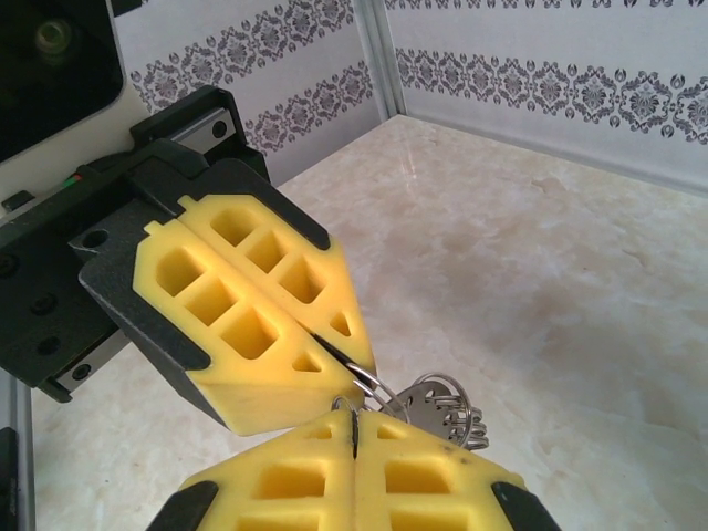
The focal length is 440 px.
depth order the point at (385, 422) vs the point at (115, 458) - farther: The point at (115, 458).
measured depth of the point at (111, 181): 12.0 cm.
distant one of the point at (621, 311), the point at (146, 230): The point at (621, 311).
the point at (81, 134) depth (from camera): 12.5 cm.
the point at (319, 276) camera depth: 11.7 cm.
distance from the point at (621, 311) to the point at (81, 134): 41.5 cm.
